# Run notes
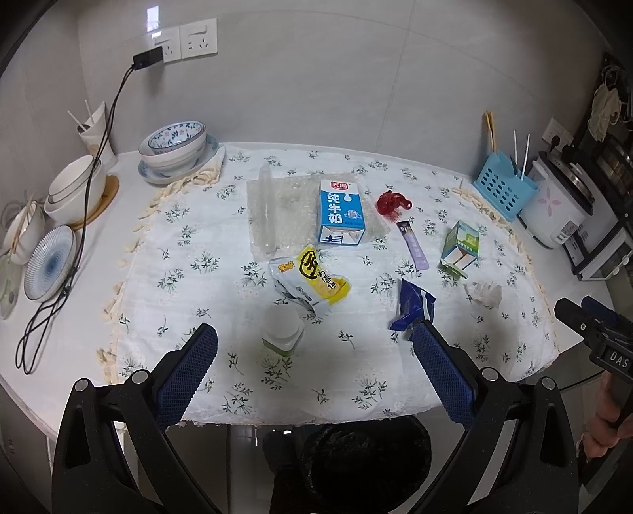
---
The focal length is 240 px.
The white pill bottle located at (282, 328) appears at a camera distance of 23.2 cm.
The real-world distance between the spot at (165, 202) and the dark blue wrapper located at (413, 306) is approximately 45.0 cm.
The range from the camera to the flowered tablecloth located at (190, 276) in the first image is 32.2 cm.
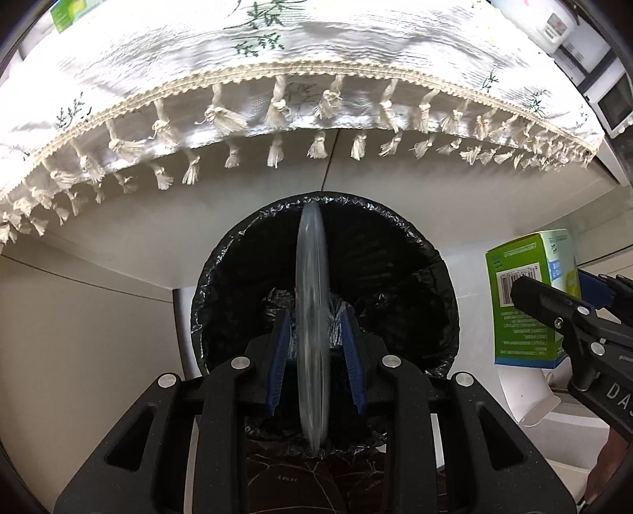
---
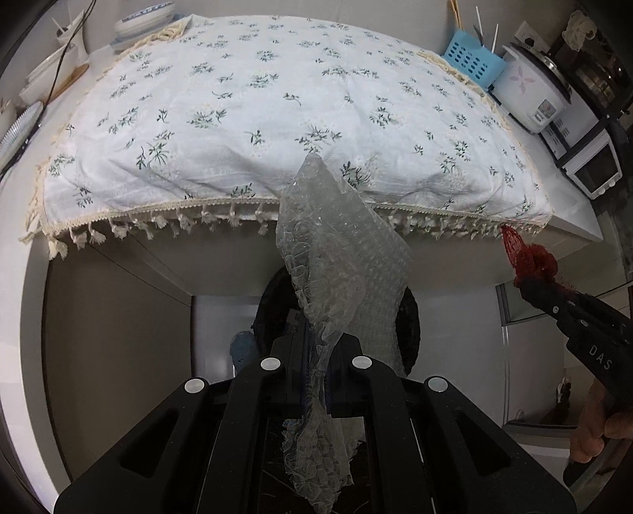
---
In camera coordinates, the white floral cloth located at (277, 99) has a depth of 22.5 cm.
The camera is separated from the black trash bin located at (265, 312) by 35.5 cm.
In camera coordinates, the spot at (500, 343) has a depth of 112.7 cm.
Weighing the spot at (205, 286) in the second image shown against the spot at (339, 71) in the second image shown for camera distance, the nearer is the spot at (339, 71) in the second image shown.
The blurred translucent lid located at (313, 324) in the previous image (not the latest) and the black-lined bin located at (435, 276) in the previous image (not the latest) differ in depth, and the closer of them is the blurred translucent lid.
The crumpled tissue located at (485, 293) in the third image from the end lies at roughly 34.3 cm from the camera.
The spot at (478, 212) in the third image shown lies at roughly 28.5 cm from the camera.
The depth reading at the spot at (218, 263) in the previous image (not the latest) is 22.0 cm.
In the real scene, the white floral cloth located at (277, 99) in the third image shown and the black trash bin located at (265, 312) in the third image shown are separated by 28.9 cm, point to point.
